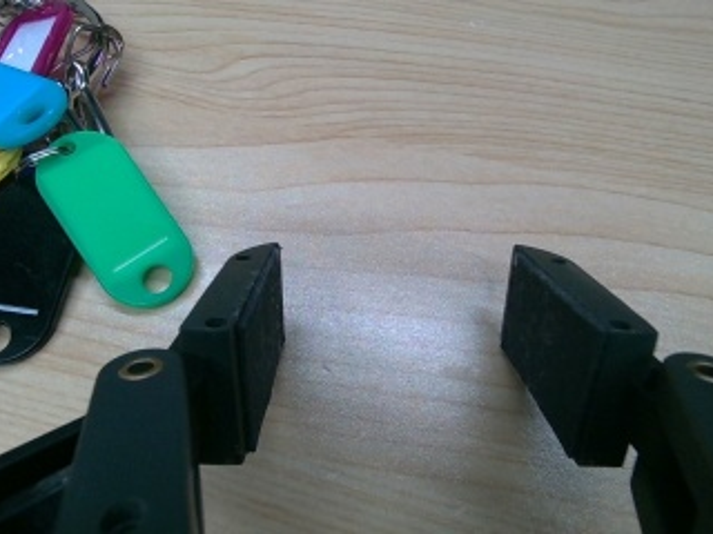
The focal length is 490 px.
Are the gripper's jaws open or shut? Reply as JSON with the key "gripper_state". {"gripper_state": "open"}
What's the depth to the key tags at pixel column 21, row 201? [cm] 11.3
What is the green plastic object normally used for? Labelling keys
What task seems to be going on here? Possibly picking up key tags
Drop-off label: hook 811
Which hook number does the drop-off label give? Hook 811
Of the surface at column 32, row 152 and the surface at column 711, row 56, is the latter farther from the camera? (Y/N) Y
